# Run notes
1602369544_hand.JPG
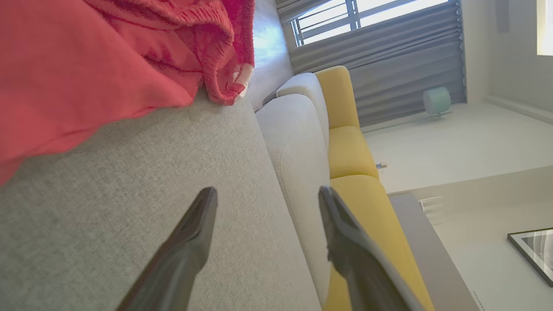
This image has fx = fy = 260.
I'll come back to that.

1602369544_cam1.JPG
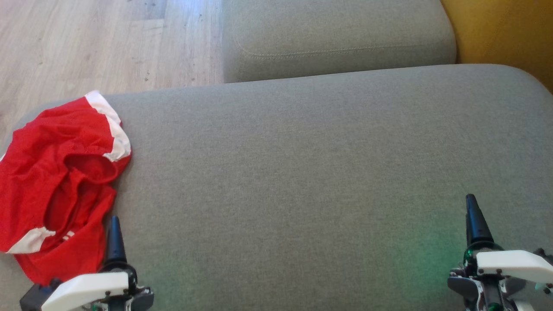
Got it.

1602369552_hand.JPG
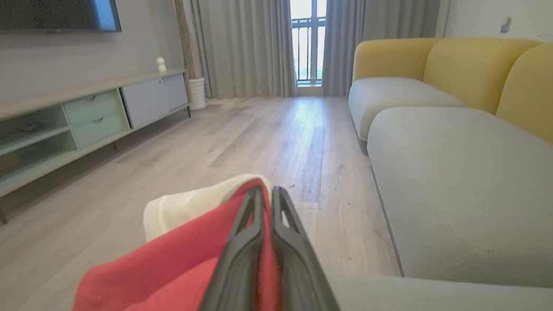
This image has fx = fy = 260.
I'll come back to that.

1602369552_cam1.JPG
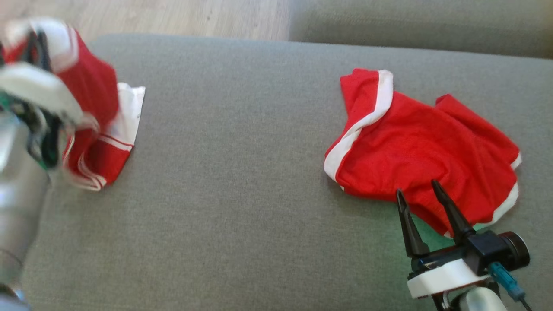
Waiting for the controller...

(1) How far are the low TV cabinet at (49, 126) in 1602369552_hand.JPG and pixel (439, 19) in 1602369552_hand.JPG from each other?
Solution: Approx. 3.80 m.
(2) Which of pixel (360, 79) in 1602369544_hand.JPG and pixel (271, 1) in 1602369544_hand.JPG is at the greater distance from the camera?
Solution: Pixel (360, 79) in 1602369544_hand.JPG.
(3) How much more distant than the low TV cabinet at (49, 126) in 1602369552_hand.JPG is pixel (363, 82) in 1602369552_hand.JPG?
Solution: Approx. 0.79 m.
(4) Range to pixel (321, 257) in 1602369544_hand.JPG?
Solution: Approx. 0.77 m.
